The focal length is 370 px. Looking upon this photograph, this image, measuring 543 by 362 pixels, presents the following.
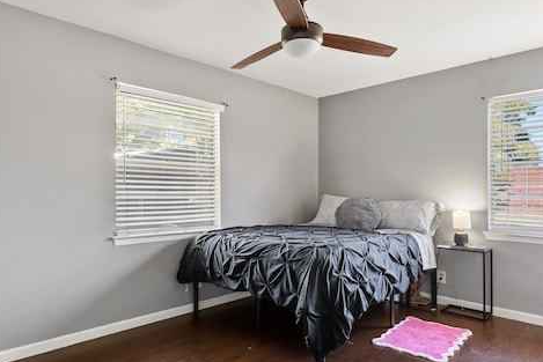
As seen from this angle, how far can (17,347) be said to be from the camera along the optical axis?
2.44 metres

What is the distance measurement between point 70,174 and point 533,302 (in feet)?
13.6

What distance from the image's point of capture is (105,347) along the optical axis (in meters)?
2.67

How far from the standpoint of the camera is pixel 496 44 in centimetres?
340

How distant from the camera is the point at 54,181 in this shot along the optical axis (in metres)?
2.69

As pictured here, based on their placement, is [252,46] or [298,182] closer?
[252,46]

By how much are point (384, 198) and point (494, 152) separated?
1.21 m

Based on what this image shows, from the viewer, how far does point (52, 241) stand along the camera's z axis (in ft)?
8.69

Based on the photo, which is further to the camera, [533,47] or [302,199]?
[302,199]

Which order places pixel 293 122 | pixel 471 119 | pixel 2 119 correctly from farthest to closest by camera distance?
pixel 293 122
pixel 471 119
pixel 2 119

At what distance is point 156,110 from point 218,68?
35.4 inches

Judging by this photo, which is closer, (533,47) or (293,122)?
(533,47)

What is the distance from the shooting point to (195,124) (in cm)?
367

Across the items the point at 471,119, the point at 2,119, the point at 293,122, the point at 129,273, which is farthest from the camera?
the point at 293,122

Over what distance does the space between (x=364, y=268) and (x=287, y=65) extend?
87.7 inches

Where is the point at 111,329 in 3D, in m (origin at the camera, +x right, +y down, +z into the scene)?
(-1.35, 1.25, 2.94)

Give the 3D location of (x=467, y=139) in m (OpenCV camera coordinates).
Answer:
(1.97, -0.41, 3.86)

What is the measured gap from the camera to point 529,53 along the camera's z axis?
356cm

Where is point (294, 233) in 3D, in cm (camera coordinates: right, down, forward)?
(21, 49, 340)

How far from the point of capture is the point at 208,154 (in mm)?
3783

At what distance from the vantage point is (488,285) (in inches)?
143

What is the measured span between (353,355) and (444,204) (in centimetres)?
211

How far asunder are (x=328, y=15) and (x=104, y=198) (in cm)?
226
